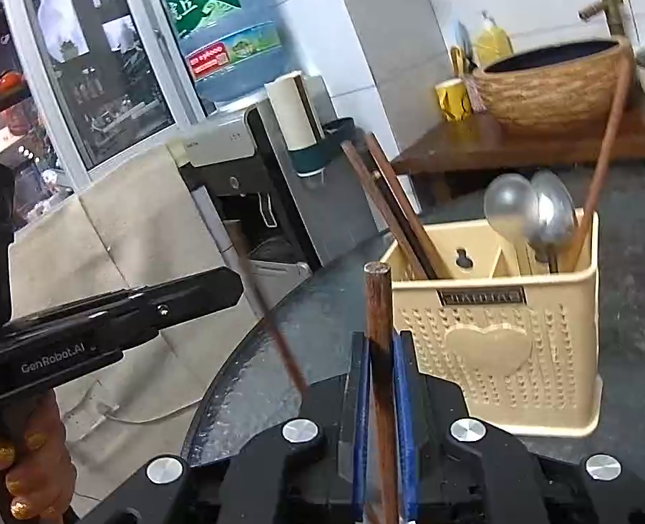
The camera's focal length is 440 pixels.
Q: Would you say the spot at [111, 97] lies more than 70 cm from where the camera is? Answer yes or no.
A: yes
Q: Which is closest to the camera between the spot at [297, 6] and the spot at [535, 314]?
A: the spot at [535, 314]
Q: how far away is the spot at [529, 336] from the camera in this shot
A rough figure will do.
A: 24 cm
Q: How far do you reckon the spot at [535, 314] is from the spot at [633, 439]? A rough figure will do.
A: 15 cm
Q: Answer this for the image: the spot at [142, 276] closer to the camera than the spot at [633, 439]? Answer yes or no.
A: no
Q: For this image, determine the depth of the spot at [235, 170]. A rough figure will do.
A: 109 cm
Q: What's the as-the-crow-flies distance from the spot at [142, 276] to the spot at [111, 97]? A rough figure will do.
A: 52 cm
